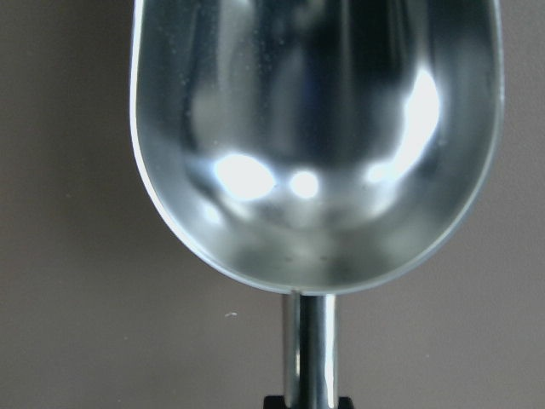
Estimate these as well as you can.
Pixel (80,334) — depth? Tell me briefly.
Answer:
The z-distance from the camera to pixel (80,334) is 206 mm.
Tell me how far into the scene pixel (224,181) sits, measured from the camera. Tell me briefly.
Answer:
The camera is separated from pixel (224,181) by 136 mm.
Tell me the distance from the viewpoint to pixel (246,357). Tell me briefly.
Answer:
The distance from the camera to pixel (246,357) is 202 mm.
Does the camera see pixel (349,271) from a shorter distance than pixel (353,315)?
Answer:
yes
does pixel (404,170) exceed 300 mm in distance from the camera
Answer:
no
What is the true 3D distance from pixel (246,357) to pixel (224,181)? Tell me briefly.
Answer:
The actual distance between pixel (246,357) and pixel (224,181) is close to 109 mm.
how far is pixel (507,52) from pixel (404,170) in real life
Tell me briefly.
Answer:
Pixel (507,52) lies at a distance from pixel (404,170) of about 57 mm.
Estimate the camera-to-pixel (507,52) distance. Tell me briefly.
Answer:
Pixel (507,52) appears at a camera distance of 141 mm.
